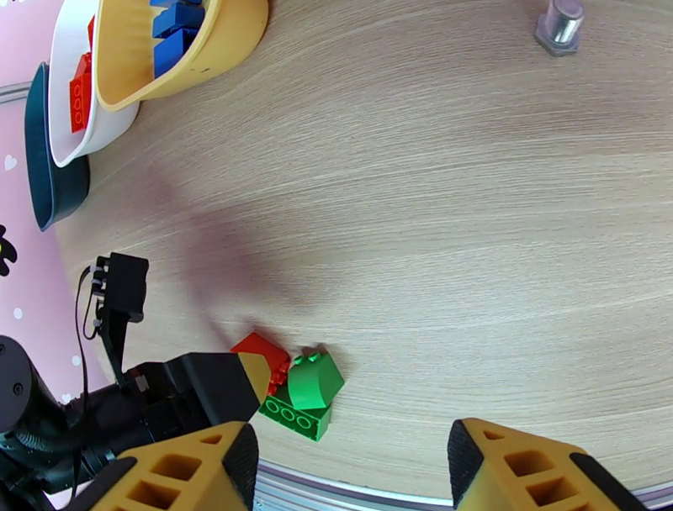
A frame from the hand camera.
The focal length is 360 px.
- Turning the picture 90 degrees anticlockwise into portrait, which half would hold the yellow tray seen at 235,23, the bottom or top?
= bottom
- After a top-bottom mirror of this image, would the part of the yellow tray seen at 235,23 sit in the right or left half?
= left
